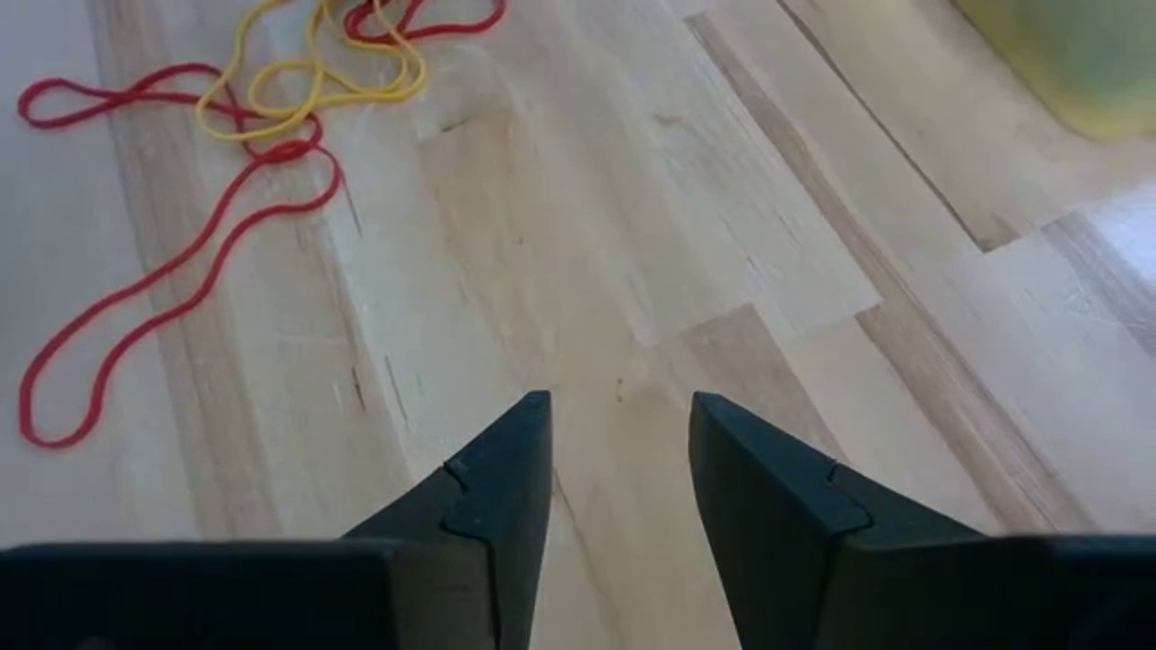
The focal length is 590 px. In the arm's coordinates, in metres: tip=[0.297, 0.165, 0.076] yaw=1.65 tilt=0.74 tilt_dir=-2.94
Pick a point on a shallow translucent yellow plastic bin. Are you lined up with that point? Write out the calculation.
Shallow translucent yellow plastic bin: at (1077, 44)
Where the gripper would land if lowered straight down: (639, 481)
Offset right in the picture ~ 0.186 m
Offset up in the picture ~ 0.172 m
Picture right, in the arm's axes = (cos(yaw), sin(yaw)) = (cos(1.65), sin(1.65)) = (-0.079, 0.997)
Picture up, in the arm's axes = (-sin(yaw), cos(yaw)) = (-0.997, -0.079)
Move = offset right * picture right + offset up * picture up = 0.186 * (-0.079, 0.997) + 0.172 * (-0.997, -0.079) = (-0.186, 0.172) m
Target = tip + move = (0.297, 0.165) + (-0.186, 0.172) = (0.111, 0.337) m
Length of the move = sqrt((-0.186)**2 + 0.172**2) = 0.253 m
Lined up (within 0.02 m)? 0.253 >= 0.02, so no
